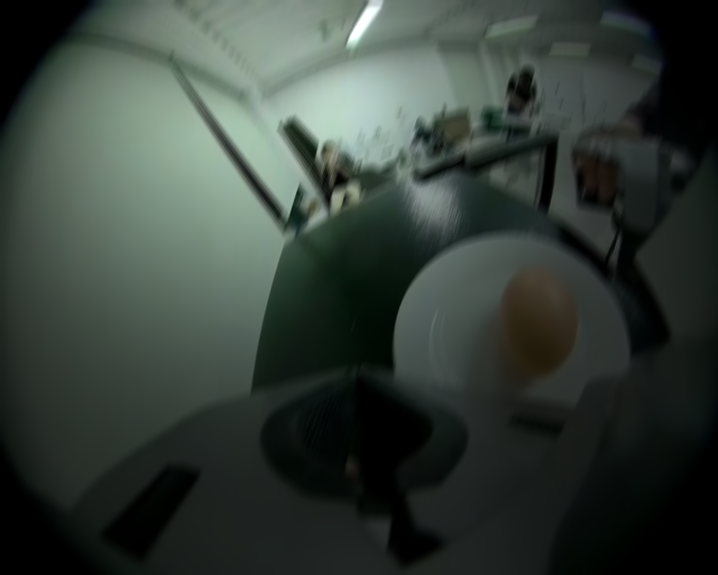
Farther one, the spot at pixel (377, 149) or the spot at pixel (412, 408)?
The spot at pixel (377, 149) is further.

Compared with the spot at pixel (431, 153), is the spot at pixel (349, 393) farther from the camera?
no

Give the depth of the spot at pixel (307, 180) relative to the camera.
Looks like 2.82m.

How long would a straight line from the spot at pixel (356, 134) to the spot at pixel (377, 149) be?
The distance is about 0.62m.

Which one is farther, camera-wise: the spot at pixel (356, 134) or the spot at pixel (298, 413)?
The spot at pixel (356, 134), it's more distant.

